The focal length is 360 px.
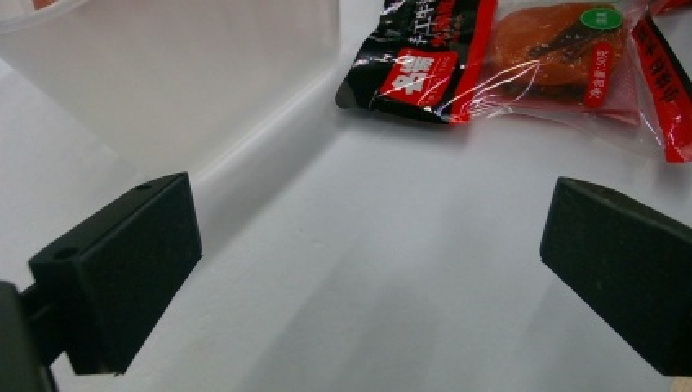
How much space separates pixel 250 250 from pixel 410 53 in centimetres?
13.6

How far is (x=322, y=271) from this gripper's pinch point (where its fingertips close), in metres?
0.049

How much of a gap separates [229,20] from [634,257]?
0.146 metres

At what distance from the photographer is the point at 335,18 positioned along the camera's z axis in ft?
0.608

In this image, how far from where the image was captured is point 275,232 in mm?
158

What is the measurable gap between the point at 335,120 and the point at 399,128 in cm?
3.4

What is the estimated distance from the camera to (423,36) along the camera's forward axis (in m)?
0.203

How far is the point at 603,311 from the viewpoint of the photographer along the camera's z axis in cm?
7.6

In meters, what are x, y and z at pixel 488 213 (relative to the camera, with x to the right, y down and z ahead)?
(0.060, 0.007, 0.150)

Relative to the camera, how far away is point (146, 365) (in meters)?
0.135

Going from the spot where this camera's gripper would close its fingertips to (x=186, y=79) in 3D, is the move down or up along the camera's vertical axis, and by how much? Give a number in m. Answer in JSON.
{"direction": "up", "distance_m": 0.048}

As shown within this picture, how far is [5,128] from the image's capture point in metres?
0.222

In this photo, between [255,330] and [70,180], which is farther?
[70,180]

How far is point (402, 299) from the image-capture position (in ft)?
0.444

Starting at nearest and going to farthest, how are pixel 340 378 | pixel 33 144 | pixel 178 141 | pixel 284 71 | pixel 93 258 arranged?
pixel 93 258
pixel 340 378
pixel 178 141
pixel 284 71
pixel 33 144

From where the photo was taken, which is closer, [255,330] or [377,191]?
[255,330]

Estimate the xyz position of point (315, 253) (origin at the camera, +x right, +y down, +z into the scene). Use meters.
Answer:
(-0.013, 0.024, 0.150)

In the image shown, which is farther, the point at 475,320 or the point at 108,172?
the point at 108,172

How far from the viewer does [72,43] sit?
0.342ft

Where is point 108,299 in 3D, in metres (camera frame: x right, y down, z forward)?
(-0.041, 0.018, 0.060)

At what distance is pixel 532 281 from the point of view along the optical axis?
132 millimetres

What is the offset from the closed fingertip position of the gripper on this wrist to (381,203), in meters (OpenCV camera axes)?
(0.006, 0.001, 0.047)

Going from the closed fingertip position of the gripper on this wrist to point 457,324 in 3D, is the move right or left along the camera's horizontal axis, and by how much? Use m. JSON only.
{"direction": "right", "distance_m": 0.031}

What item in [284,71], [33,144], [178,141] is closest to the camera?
[178,141]

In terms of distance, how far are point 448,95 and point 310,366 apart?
13.5cm

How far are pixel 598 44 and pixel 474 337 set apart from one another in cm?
14.5

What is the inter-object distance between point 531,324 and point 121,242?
0.421 ft
